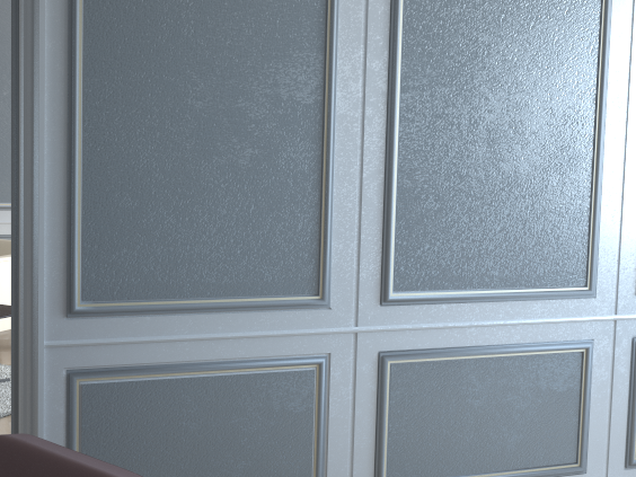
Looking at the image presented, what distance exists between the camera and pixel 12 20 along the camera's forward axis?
3.09 m

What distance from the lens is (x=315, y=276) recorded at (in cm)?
324

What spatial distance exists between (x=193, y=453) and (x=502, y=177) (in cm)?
138

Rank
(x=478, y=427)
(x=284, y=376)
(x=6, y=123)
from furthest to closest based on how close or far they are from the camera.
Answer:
1. (x=6, y=123)
2. (x=478, y=427)
3. (x=284, y=376)

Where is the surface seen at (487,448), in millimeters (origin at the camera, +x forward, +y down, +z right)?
(3527, 743, 602)

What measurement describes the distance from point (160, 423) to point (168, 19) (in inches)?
48.5

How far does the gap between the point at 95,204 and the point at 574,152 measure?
166 cm

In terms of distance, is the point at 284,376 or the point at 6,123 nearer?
the point at 284,376

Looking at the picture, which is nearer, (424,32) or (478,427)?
(424,32)

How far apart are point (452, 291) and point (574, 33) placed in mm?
1004

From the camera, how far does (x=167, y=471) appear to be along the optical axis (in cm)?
316

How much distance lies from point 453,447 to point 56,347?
4.56 ft

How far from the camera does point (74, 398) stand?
9.97ft

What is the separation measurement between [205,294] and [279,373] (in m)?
0.36

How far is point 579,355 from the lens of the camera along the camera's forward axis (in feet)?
11.8

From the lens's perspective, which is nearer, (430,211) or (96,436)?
(96,436)

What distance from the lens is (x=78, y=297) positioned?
3008 millimetres

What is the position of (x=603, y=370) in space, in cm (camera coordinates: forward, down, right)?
(365, 49, 106)

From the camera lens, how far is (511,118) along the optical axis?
11.2 ft

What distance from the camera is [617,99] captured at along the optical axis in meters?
3.54

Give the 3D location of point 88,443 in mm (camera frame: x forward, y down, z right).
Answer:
(3073, 618, -689)

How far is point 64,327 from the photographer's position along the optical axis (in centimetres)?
301

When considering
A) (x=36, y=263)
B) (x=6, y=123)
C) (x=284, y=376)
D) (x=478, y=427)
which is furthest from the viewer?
(x=6, y=123)
